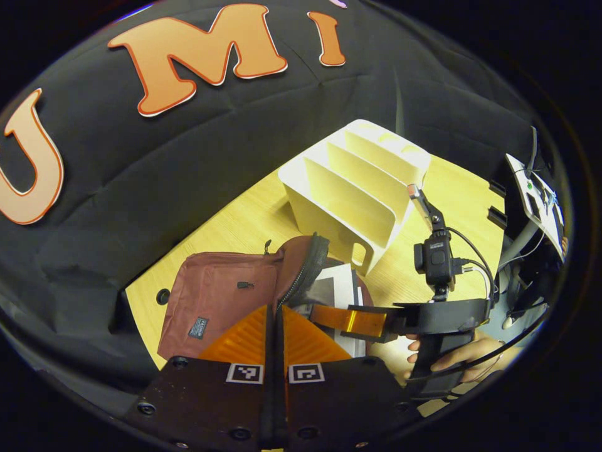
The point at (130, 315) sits 38.5cm from the camera.
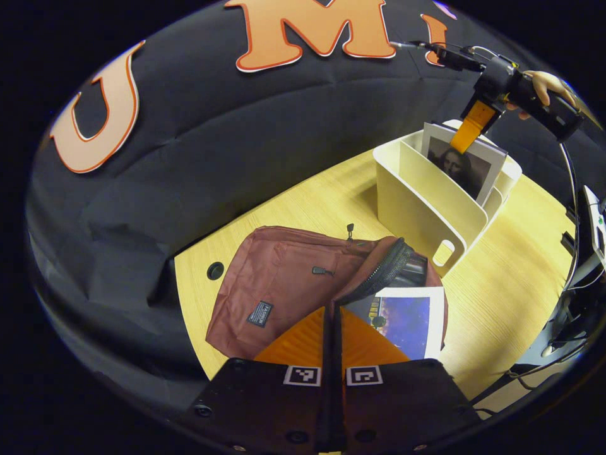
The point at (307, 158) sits 49.2cm from the camera.
